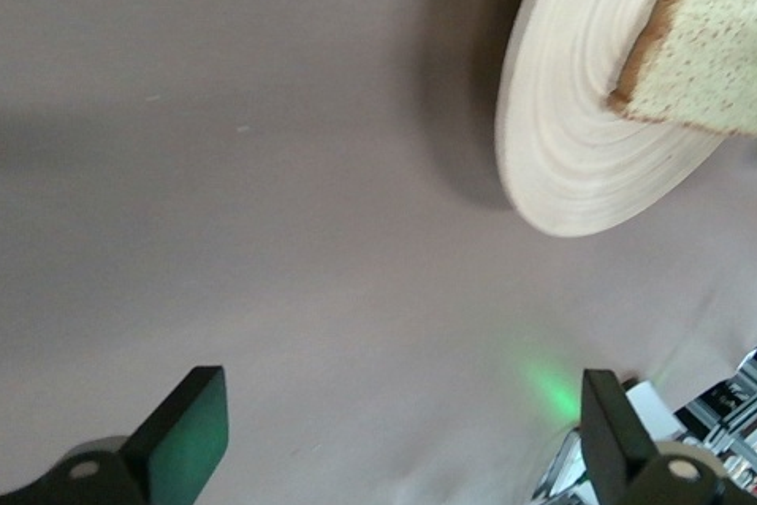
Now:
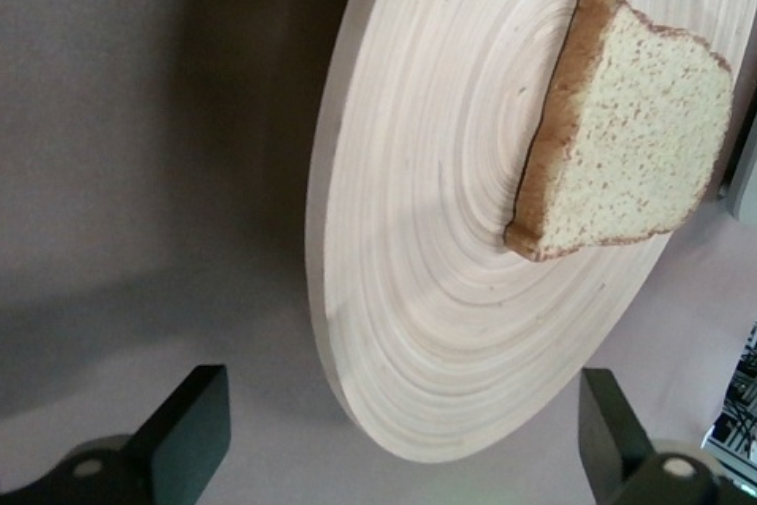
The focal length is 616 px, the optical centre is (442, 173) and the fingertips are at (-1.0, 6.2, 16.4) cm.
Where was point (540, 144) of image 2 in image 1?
[644, 38]
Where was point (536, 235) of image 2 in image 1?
[627, 99]
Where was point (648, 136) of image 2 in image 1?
[737, 51]
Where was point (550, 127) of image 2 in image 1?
[653, 26]
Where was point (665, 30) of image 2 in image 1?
out of view
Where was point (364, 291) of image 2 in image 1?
[523, 99]
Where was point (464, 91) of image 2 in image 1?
out of view
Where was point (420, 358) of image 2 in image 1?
[540, 160]
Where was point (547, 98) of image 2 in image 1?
[655, 6]
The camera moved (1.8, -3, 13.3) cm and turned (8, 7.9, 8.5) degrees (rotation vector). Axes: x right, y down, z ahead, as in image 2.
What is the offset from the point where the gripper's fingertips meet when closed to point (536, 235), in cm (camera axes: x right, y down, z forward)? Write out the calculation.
Same point in image 1: (627, 99)
Lens distortion: small
Corrected for the turn = (627, 99) rotated by (-8, -7.9, -8.5) degrees = (530, 167)
Disparity in y = 167 − 235 = -68 px
Pixels from centre = 167 − 173 = -6 px
Depth = (focal length × move down − pixels from centre × move ahead) / disparity = (616 × (-3) − (-6) × 13.3) / (-68) = (-1848 − (-79.8)) / (-68) = -1768.2 / (-68) = 26.0 cm
Right of the camera = (x − centre x) × depth / focal length = (536 − 442) × 26.0 / 616 = 4.0 cm
Down from the camera = (y − centre y) × depth / focal length = (235 − 173) × 26.0 / 616 = 2.6 cm
From the fingertips = (right, down, depth) − fingertips = (4.0, 2.6, 26.0) − (-1.0, 6.2, 16.4) = (5.0, -3.6, 9.6) cm
Is that point where the fingertips would close? no
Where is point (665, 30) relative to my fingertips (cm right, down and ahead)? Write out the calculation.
Same point in image 1: out of view, so can't triangulate
Depth ≈ 27.1 cm
Right of the camera = (x − centre x) × depth / focal length = (665 − 442) × 27.1 / 616 = 9.8 cm
Down from the camera = (y − centre y) × depth / focal length = (30 − 173) × 27.1 / 616 = -6.3 cm
From the fingertips = (right, down, depth) − fingertips = (9.8, -6.3, 27.1) − (-1.0, 6.2, 16.4) = (10.8, -12.5, 10.7) cm
Is that point where the fingertips would close? no
